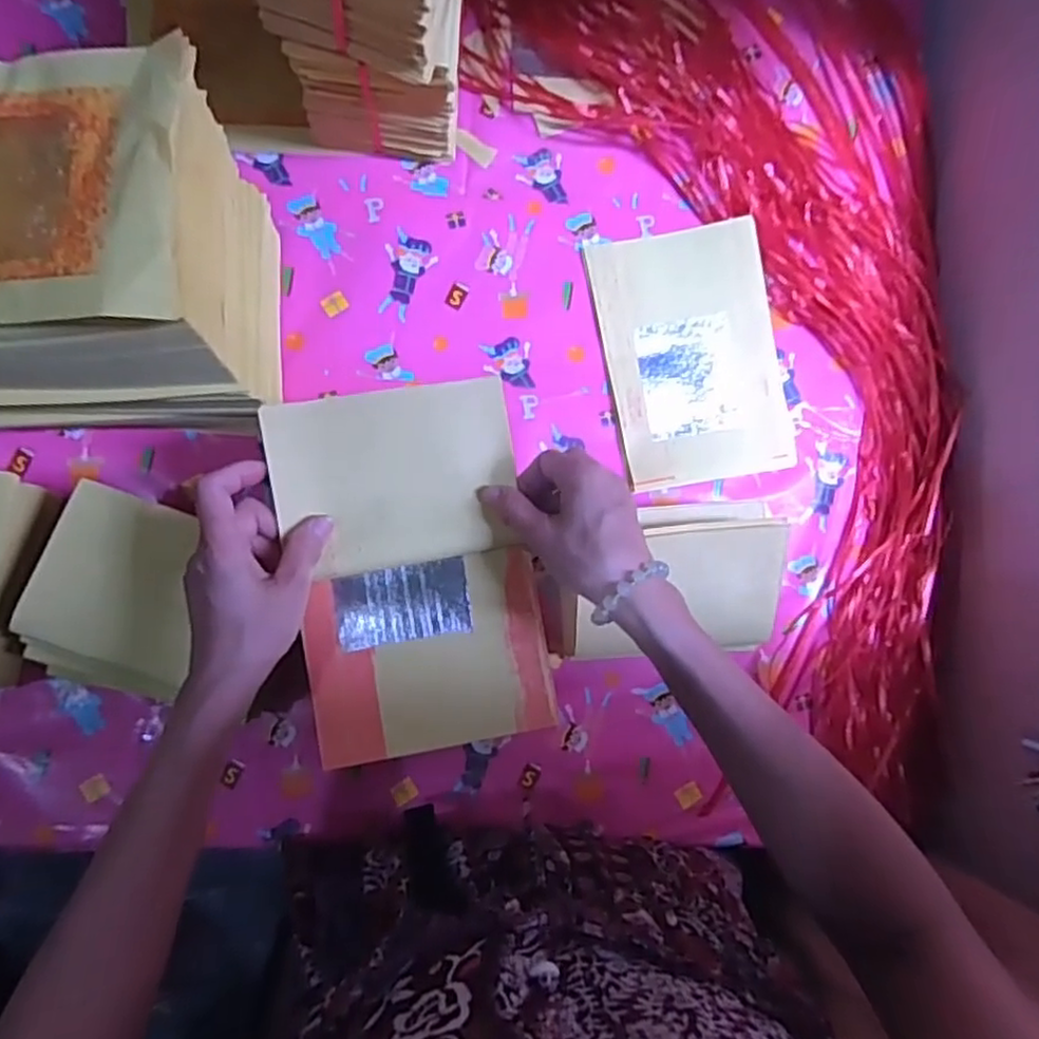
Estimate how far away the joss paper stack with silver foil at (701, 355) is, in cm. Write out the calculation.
Edge pixels: (667, 234), (715, 481)
True span ≈ 22.9 cm
Apparent span = √((715 - 667)² + (481 - 234)²) = 252 px
Focal length ≈ 720 px
Depth = focal length · true span / apparent span = 720 · 22.9 / 252 = 65.4 cm
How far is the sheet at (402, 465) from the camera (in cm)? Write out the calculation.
Edge pixels: (273, 496), (515, 460)
True span ≈ 16.0 cm
Apparent span = √((515 - 273)² + (496 - 460)²) = 245 px
Depth = focal length · true span / apparent span = 720 · 16.0 / 245 = 47.0 cm
